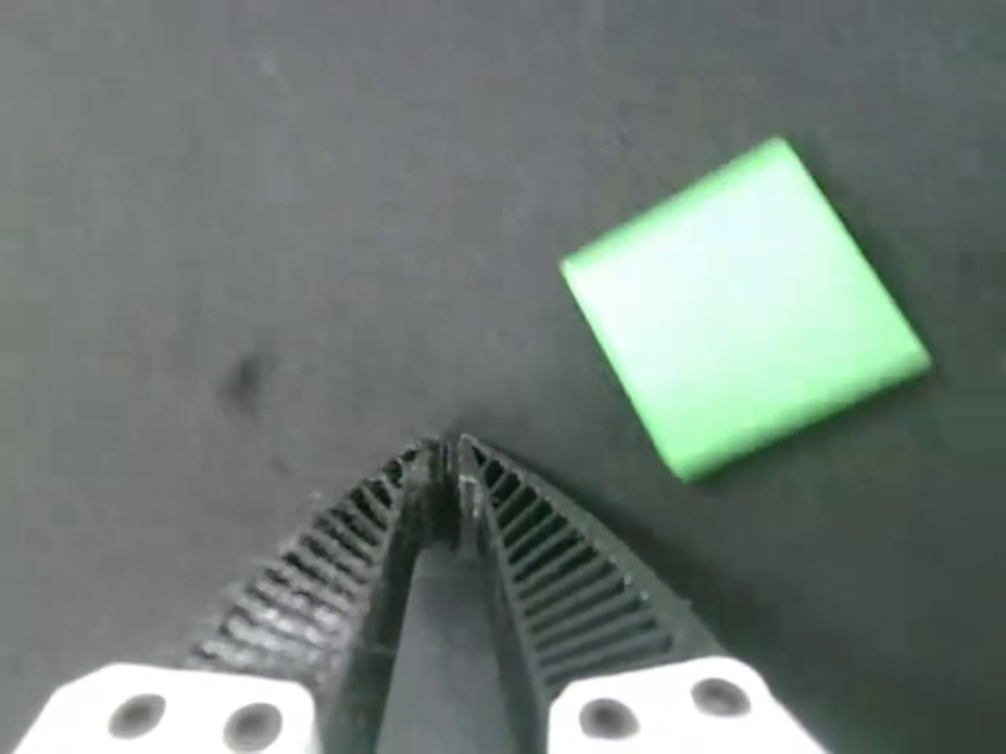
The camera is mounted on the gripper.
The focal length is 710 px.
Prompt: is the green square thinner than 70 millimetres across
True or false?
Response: True

